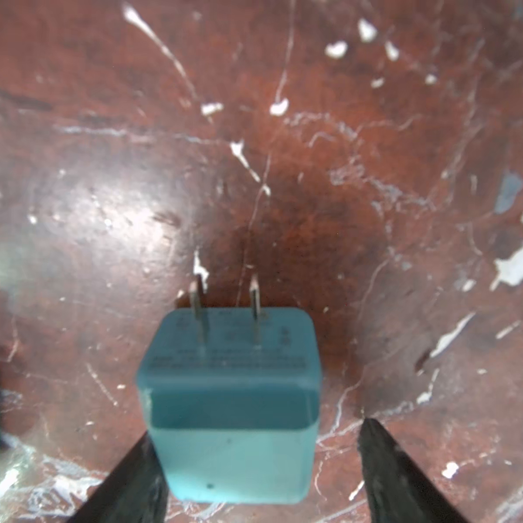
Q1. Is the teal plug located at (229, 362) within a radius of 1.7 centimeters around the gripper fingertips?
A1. No.

